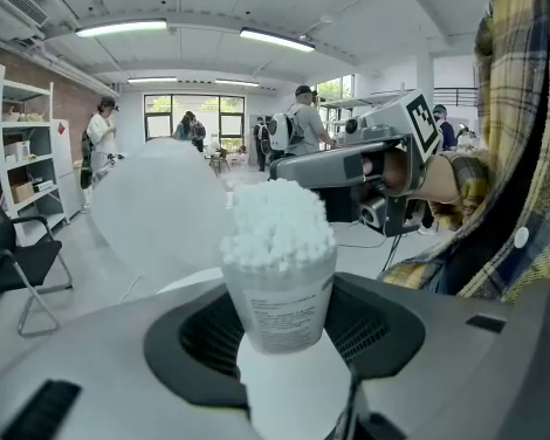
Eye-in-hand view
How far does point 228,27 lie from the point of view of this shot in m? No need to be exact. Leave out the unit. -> 1.5
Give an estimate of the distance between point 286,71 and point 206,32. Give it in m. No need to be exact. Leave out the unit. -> 2.5
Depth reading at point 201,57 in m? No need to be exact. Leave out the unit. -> 2.7
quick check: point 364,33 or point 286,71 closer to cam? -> point 364,33
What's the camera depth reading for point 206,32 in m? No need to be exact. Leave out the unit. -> 1.8
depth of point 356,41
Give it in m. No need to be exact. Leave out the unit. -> 1.9
